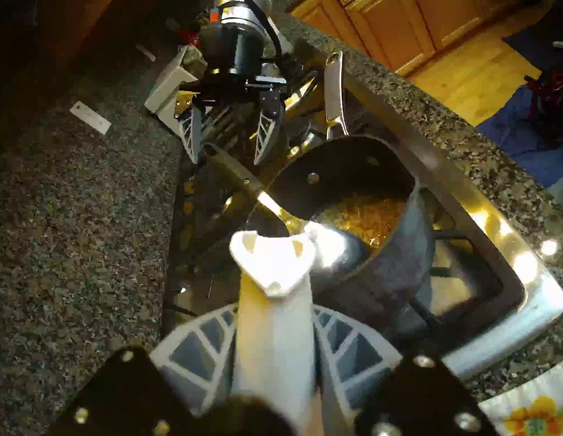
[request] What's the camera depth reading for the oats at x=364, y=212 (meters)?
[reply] 0.280 metres
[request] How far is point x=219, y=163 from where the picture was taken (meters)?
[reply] 0.308 metres
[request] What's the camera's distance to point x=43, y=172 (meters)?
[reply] 0.474 metres
